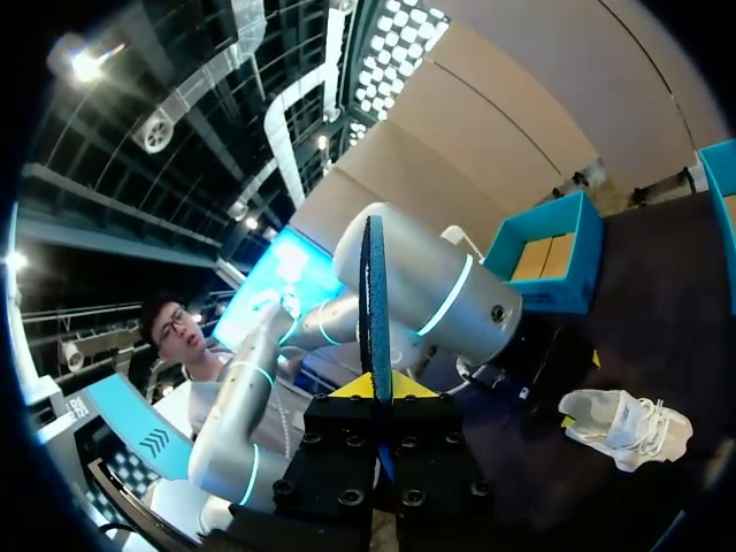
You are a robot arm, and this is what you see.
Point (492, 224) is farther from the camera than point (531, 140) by 2.2 ft.
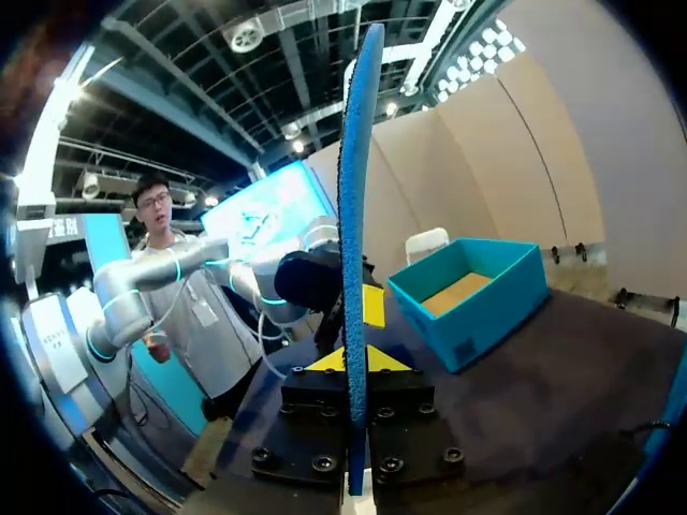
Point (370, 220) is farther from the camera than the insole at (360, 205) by 6.4 ft.
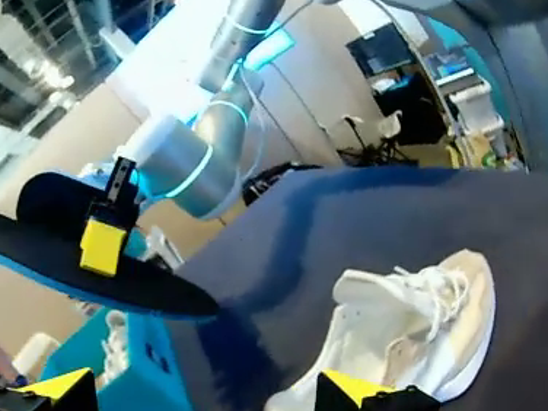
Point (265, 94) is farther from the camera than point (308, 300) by 5.8 ft.
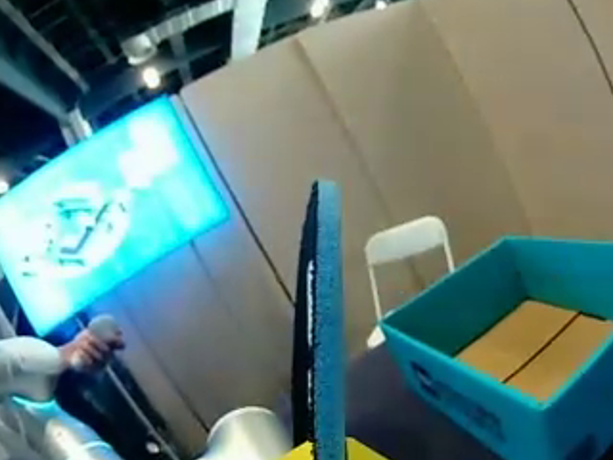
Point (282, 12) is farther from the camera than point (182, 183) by 11.4 ft.
